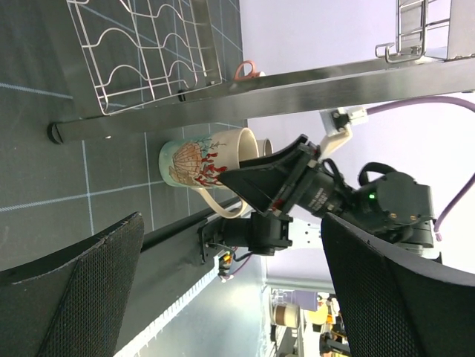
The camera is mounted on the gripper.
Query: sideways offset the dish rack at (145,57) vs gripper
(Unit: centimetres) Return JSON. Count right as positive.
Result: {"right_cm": -13.1}
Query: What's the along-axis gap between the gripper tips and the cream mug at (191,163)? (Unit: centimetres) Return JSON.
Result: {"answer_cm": 21.1}
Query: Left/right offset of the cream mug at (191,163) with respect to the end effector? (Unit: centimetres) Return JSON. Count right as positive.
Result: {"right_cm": -6.3}
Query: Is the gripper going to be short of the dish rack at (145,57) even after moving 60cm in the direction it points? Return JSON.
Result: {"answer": false}
